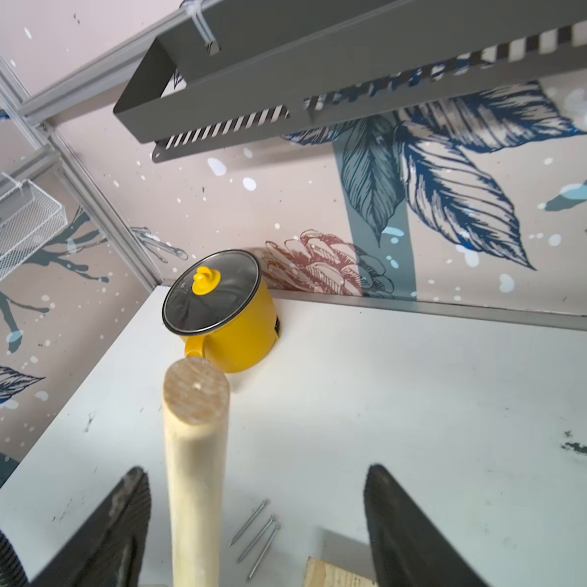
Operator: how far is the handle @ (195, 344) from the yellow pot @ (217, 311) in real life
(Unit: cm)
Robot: About 5.4 cm.
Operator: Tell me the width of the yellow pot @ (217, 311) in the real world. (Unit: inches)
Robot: Probably around 6.1 in.
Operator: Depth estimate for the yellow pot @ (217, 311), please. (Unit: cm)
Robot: I'd say 48.1 cm.
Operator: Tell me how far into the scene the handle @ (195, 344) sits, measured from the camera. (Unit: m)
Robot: 0.466 m.
